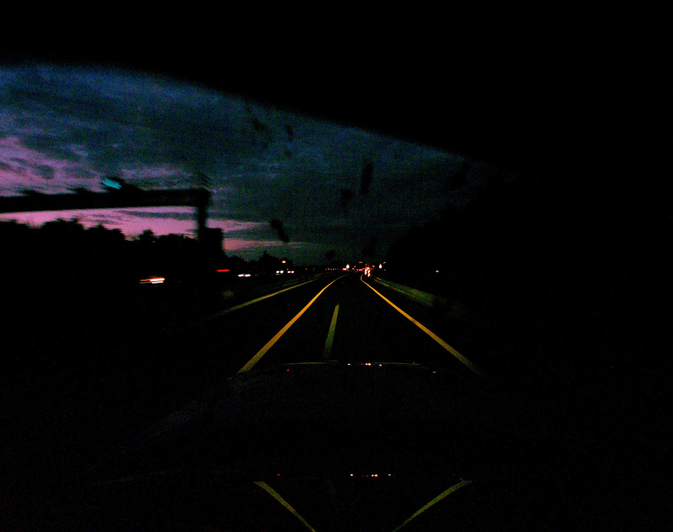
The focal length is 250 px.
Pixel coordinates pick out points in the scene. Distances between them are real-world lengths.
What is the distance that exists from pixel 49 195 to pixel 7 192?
304 centimetres

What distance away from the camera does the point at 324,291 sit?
53.0 ft

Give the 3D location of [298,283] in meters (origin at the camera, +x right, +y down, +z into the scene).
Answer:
(-4.22, 1.78, 24.72)

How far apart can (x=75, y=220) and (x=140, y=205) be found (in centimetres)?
4887

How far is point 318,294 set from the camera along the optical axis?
14.5 meters

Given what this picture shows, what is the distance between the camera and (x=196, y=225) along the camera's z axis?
16.7 metres

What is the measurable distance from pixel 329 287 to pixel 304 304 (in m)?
9.28

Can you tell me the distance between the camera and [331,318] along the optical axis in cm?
761

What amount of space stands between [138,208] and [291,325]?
702 inches

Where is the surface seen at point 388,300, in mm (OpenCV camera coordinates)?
(2177, 1612, 11571)

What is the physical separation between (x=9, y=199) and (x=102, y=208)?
6400 millimetres

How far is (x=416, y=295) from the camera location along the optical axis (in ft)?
36.4

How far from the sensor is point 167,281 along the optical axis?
32207mm

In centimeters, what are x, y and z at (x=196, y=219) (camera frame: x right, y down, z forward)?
(-965, -296, 1679)

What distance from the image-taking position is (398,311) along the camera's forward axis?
340 inches

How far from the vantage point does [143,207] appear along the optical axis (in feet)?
58.0

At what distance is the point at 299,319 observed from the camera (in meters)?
7.42
